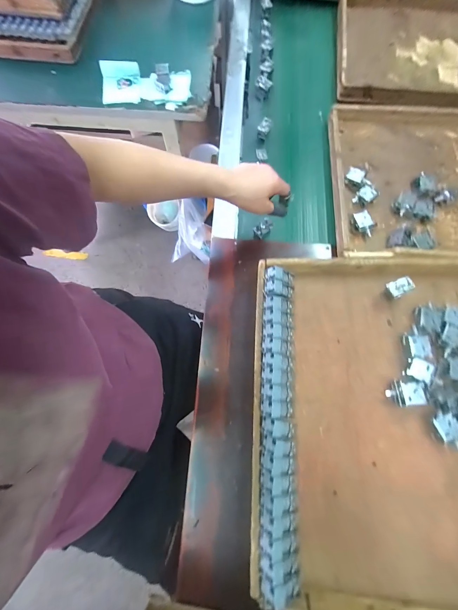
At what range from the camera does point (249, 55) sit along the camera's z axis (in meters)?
0.70

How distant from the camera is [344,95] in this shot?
621 millimetres

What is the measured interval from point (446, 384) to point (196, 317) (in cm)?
44.2

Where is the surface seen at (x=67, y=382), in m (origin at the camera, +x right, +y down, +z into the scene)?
(-0.127, 0.061, 0.202)

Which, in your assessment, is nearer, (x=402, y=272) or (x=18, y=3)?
(x=402, y=272)

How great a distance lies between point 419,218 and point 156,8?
3.145 feet

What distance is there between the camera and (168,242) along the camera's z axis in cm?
129.9

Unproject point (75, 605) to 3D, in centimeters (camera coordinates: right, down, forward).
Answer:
(-51.0, 99.8, 85.7)

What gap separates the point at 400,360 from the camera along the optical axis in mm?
421

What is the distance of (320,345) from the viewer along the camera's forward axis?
45.1 cm

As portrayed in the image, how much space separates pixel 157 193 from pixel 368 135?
539 mm

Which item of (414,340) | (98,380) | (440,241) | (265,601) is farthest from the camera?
(440,241)

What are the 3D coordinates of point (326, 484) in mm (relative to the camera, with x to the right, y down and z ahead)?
(147, 271, 390)

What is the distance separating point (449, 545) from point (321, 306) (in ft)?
1.21

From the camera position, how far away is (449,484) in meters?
0.36

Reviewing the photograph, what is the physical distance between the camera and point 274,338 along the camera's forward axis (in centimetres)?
41.3

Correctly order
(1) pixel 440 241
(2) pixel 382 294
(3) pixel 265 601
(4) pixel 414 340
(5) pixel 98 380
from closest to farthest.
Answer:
(5) pixel 98 380
(3) pixel 265 601
(4) pixel 414 340
(2) pixel 382 294
(1) pixel 440 241

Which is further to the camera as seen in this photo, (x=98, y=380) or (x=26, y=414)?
(x=98, y=380)

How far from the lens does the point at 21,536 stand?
191 mm

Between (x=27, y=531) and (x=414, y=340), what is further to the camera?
(x=414, y=340)

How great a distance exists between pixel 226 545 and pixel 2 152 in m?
0.59

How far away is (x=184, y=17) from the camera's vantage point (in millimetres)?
759

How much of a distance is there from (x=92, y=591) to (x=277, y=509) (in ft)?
3.42
